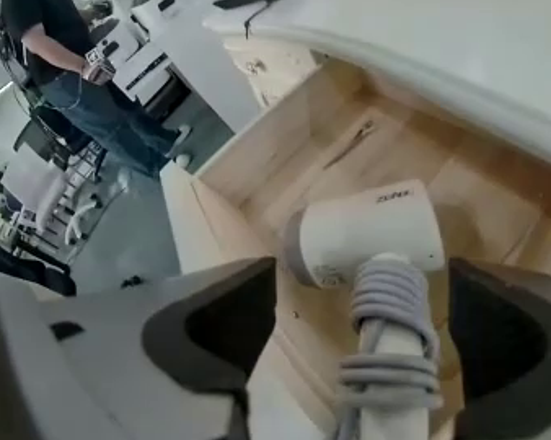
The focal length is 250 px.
What is the direct line distance between the surface at (x=357, y=33) and the surface at (x=365, y=173)?
Best guess: 5.8 inches.

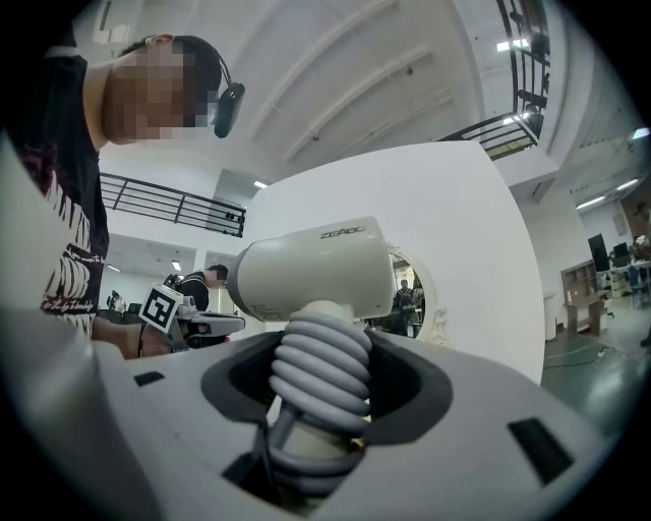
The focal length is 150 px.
What is the direct line distance between the hair dryer @ (x=315, y=268) and the surface at (x=279, y=142)?
Best guess: 225.3 inches.

